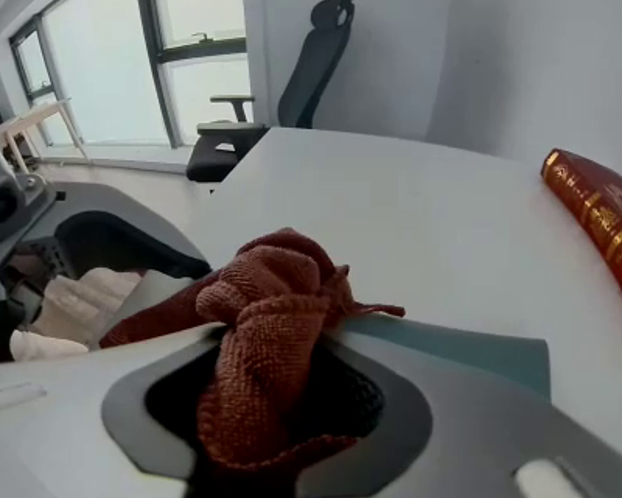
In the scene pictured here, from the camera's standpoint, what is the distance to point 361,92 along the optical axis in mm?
1151

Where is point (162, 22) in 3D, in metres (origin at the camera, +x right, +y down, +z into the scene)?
(-1.081, -1.719, 1.055)

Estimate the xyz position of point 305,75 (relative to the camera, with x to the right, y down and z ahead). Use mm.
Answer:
(1, -754, 866)

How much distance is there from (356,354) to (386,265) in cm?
11.1

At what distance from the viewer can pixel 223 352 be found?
0.252 feet

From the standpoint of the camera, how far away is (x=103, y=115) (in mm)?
1661

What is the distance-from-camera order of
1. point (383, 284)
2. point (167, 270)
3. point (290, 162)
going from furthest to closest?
point (290, 162) → point (383, 284) → point (167, 270)

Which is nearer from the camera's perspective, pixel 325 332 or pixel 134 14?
pixel 325 332

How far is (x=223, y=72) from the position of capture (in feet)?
4.406

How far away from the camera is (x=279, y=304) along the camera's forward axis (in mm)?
79

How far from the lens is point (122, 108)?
159.5 cm

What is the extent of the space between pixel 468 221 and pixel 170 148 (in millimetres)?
2347

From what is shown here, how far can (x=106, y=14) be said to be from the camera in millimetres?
911

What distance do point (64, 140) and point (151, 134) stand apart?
176.4 centimetres

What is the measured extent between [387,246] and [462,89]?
1.085 metres

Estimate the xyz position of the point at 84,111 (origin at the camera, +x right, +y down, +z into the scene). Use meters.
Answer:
(-2.558, -1.510, 1.623)

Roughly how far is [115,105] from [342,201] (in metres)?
2.733

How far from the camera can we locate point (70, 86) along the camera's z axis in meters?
1.386

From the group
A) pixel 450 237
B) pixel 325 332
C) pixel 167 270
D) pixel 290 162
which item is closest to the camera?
pixel 325 332

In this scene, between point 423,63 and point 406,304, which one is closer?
point 406,304

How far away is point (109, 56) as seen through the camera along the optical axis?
3.954 feet

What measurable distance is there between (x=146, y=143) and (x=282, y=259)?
262.5cm

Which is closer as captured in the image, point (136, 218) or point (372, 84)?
point (136, 218)
